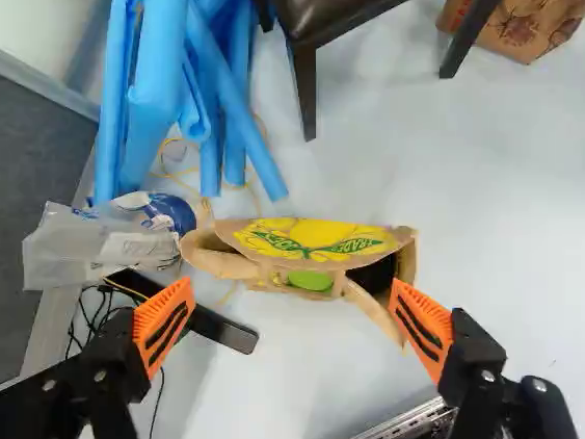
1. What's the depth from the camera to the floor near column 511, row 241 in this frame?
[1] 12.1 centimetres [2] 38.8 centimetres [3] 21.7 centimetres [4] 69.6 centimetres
4
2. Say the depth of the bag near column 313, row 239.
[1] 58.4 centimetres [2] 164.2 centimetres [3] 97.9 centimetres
1
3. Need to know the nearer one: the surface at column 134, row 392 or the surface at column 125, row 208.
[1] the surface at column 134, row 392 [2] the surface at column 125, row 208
1
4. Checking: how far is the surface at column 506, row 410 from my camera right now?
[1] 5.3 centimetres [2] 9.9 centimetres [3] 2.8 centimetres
2
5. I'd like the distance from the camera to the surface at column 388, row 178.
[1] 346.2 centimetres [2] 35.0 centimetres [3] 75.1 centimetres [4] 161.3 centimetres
3
